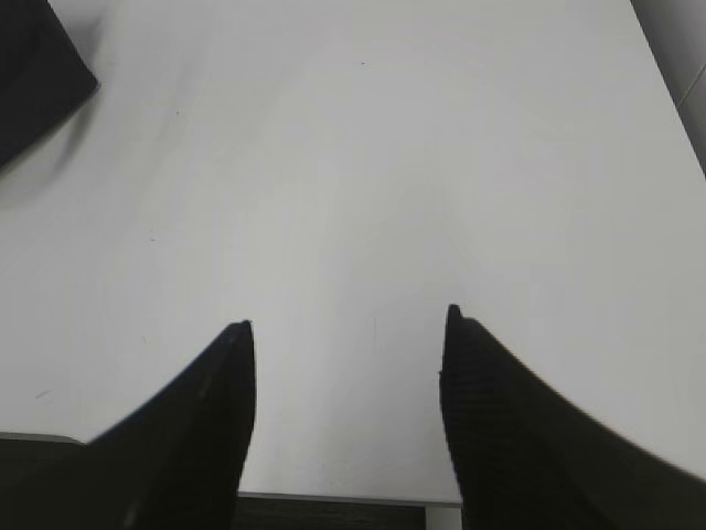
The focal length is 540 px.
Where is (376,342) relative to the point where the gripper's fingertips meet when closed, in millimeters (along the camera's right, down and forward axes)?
(15, 41, 244)

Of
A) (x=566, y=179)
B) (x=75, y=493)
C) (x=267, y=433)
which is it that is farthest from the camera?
(x=566, y=179)

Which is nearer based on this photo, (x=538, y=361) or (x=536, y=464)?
(x=536, y=464)

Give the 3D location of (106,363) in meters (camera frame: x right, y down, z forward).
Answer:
(-0.161, 0.077, 0.353)

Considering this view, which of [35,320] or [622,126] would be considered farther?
[622,126]

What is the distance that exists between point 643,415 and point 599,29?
400mm

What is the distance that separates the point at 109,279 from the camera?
387 millimetres

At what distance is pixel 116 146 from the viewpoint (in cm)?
45.8

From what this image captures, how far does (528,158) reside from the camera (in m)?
0.46

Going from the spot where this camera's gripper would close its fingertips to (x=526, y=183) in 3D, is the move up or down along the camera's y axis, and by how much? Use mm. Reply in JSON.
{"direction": "up", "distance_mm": 75}

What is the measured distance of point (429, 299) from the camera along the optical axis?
38.4cm

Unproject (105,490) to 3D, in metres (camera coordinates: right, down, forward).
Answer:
(-0.029, 0.028, 0.062)

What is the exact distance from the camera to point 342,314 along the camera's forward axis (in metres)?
0.38

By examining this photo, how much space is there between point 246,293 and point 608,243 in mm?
273

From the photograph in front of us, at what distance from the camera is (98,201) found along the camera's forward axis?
42.6 centimetres

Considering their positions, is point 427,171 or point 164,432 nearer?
point 164,432

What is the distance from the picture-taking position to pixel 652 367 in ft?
1.18

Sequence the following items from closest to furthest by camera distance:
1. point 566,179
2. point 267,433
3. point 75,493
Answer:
point 75,493 → point 267,433 → point 566,179

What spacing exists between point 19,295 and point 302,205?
0.684 ft

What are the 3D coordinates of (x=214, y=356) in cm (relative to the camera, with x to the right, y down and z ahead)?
(-2.5, 2.0, 9.8)

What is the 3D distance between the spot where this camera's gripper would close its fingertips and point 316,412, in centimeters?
23.2

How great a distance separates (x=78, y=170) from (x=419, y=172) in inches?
10.93

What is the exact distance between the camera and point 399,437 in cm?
33.1

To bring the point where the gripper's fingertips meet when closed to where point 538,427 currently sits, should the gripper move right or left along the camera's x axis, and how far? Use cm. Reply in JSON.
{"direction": "right", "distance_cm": 2.7}

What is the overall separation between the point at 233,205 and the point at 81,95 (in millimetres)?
177

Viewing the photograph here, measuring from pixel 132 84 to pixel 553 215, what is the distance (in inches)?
15.26

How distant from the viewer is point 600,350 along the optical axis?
365 millimetres
